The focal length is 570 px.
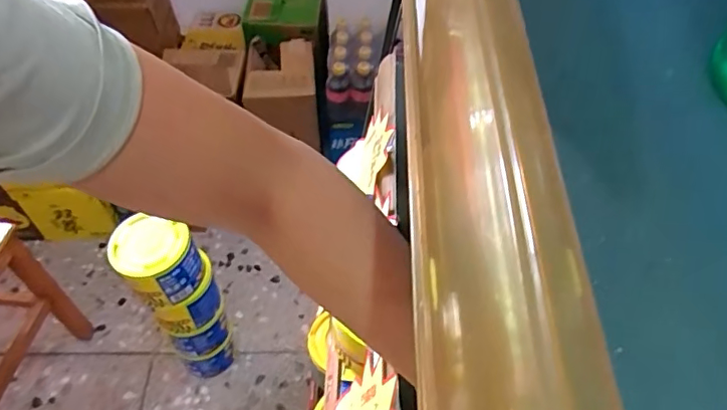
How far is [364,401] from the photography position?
444mm

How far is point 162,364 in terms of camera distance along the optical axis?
1298mm

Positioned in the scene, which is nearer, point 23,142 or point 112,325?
point 23,142

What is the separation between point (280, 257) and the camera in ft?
1.107

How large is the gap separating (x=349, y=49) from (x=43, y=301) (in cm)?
89.5

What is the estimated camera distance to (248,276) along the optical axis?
1432 mm

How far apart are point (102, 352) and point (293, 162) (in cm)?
118.7

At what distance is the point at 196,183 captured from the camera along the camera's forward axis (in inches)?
11.82

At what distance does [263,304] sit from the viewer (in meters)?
1.379

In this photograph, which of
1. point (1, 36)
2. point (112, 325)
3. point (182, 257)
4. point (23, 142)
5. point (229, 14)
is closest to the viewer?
point (1, 36)

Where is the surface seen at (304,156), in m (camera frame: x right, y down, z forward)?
(-0.036, -0.030, 0.346)

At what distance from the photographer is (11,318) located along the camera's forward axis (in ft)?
4.467

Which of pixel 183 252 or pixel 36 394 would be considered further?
pixel 36 394

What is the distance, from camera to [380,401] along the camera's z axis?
16.44 inches

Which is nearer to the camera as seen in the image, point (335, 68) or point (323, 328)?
point (323, 328)

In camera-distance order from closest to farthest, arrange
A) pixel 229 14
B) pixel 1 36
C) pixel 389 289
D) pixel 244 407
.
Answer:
pixel 1 36 → pixel 389 289 → pixel 244 407 → pixel 229 14

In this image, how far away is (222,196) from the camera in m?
0.308

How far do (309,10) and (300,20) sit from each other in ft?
0.119

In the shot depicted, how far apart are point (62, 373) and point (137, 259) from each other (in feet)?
1.788

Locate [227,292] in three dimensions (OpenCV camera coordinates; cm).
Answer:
(-33.3, 21.5, 138.8)

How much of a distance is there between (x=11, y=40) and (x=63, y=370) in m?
1.272

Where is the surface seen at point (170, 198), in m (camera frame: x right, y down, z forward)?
(-0.102, -0.003, 0.298)

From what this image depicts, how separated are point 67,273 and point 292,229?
1333 mm
